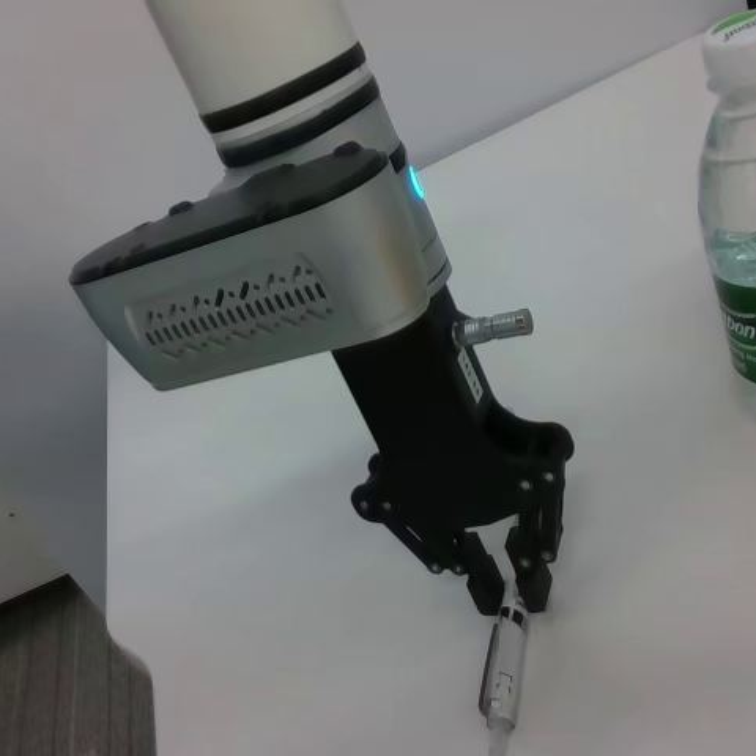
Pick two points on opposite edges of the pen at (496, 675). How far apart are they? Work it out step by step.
Physical size ~ 1.6 cm
Endpoints: (482, 674), (522, 679)
Apparent size = sqrt((522 - 482)**2 + (679 - 674)**2) = 40 px
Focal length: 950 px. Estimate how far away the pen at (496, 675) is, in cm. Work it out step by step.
Depth = focal length * physical size / apparent size = 950 * 1.6 / 40 = 38.0 cm
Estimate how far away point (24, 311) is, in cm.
81.1
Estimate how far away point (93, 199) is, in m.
0.781
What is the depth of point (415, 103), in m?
0.819
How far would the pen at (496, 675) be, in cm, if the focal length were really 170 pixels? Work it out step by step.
Depth = focal length * physical size / apparent size = 170 * 1.6 / 40 = 6.8 cm
